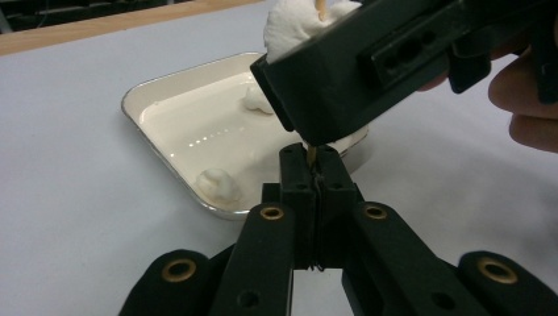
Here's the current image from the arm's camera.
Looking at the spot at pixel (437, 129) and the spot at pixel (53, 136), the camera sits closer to the spot at pixel (53, 136).
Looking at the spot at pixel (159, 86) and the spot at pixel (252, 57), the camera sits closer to the spot at pixel (159, 86).
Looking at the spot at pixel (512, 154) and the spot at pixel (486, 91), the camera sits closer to the spot at pixel (512, 154).
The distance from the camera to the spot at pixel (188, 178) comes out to 18.7 centimeters.
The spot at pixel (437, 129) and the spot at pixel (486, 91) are 12.4 centimeters apart.
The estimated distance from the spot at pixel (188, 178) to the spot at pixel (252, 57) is 15.0 centimeters.
